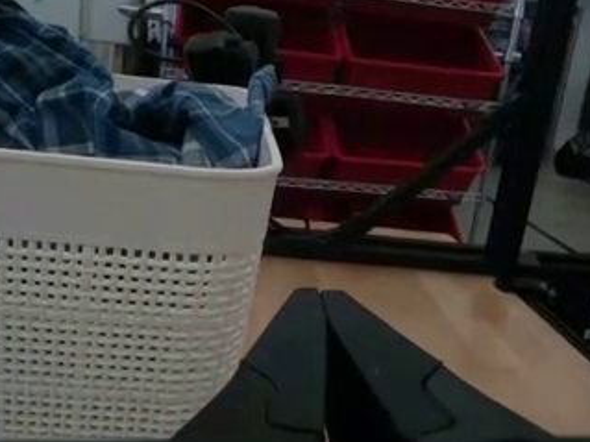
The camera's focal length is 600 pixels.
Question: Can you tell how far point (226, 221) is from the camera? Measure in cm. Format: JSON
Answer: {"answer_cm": 17.8}

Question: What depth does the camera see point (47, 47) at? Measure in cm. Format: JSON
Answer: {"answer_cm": 30.4}

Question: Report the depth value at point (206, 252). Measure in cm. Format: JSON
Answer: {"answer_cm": 18.0}

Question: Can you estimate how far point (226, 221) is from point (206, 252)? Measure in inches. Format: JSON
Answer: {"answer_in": 0.5}

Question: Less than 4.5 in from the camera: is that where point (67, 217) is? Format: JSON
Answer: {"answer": false}

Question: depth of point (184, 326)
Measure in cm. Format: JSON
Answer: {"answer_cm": 18.7}

